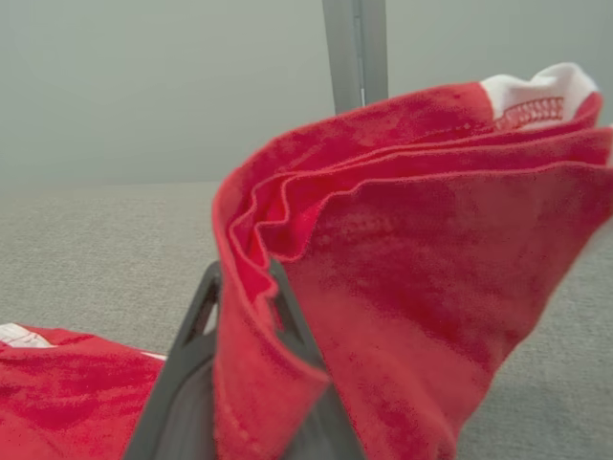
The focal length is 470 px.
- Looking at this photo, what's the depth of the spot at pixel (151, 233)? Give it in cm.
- approx. 36 cm
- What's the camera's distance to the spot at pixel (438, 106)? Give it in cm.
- approx. 13 cm
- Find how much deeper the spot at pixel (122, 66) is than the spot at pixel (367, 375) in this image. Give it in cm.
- approx. 57 cm
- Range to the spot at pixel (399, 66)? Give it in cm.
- approx. 63 cm
